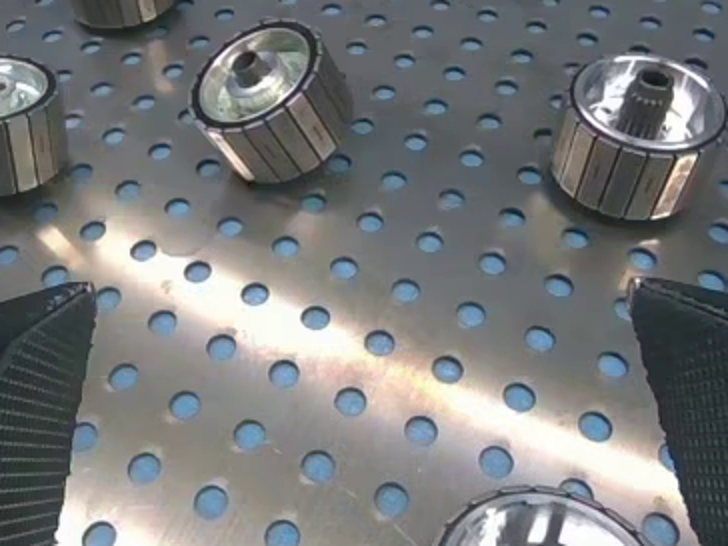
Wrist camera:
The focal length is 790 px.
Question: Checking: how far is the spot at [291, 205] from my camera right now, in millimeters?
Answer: Depth: 217 mm.

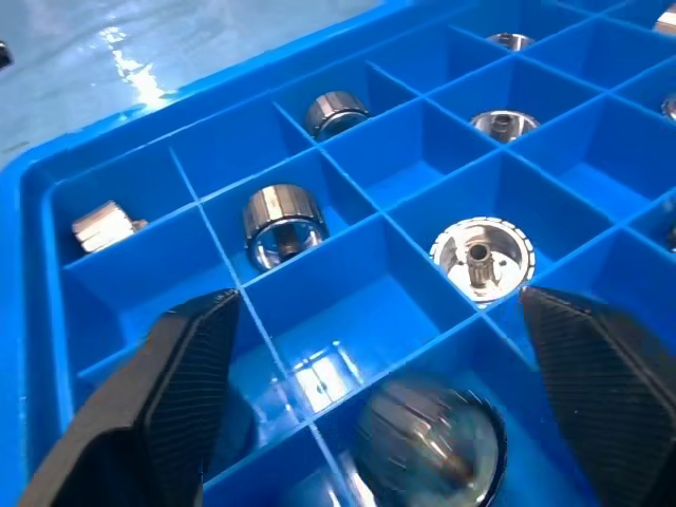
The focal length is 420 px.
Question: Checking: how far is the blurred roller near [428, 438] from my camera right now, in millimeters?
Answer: Depth: 98 mm.

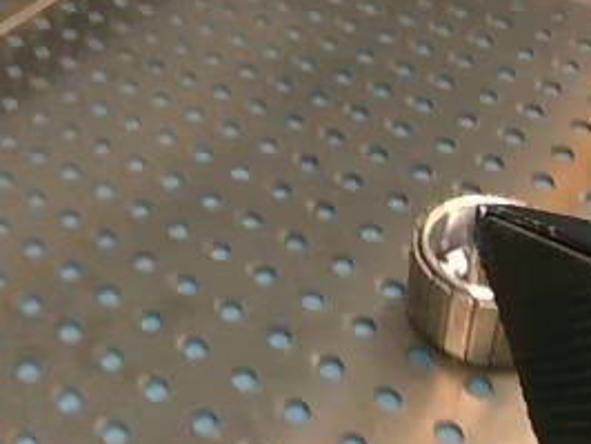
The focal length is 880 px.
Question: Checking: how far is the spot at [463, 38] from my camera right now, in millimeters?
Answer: Depth: 324 mm.

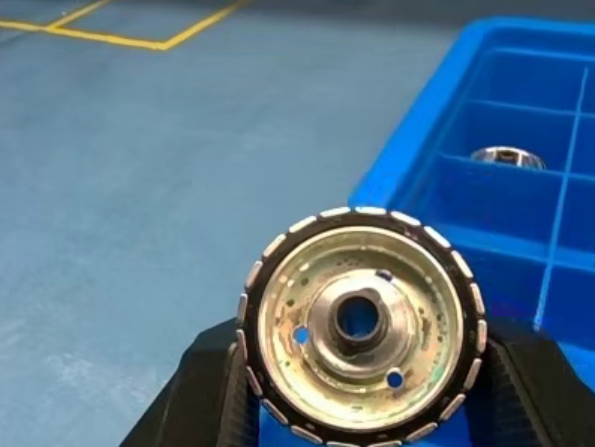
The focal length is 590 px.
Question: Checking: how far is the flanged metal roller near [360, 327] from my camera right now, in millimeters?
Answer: Depth: 94 mm.

